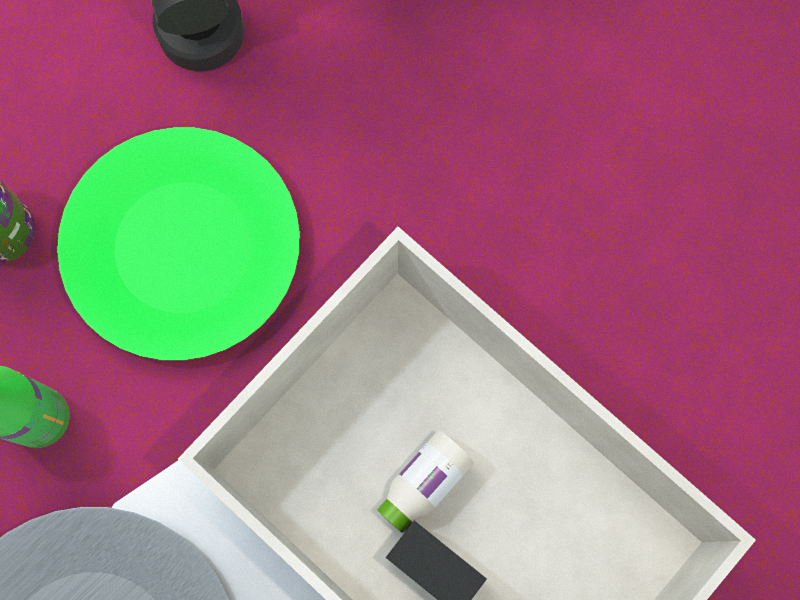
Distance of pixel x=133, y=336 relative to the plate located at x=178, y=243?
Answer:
approx. 9.8cm
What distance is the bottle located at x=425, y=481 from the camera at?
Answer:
approx. 98.0cm
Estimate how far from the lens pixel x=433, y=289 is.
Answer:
approx. 100.2cm
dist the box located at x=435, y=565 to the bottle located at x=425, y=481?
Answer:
approx. 7.1cm
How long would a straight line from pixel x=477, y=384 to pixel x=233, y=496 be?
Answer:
approx. 25.5cm
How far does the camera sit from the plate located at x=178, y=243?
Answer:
approx. 106.9cm
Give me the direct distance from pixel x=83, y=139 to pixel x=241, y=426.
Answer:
approx. 33.1cm
